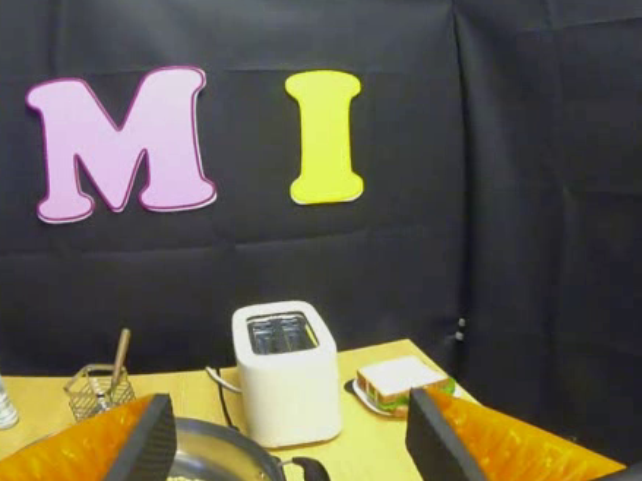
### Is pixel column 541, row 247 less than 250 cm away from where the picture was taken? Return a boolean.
True

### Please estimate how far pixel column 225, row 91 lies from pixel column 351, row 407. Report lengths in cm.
Around 77.0 cm

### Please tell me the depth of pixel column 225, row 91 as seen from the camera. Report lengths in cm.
Around 97.2 cm

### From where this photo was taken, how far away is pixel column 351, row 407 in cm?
Around 69.9 cm

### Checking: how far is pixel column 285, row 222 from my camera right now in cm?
Around 108.4 cm

